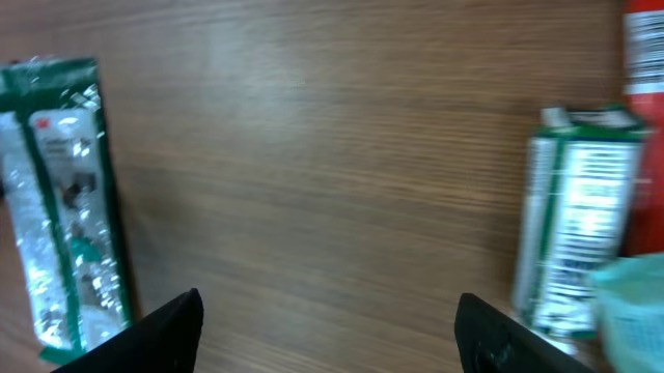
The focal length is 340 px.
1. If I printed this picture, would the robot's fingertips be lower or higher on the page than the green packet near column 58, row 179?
lower
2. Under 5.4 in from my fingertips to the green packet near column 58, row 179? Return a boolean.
false
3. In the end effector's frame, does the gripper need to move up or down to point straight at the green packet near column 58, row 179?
down
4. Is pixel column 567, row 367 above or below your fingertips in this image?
below
